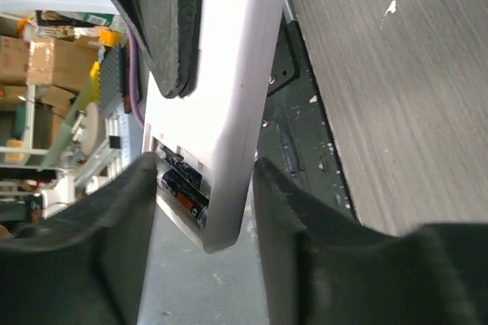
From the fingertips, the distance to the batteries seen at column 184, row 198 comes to 2.1 centimetres.
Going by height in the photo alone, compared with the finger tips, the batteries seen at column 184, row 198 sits lower.
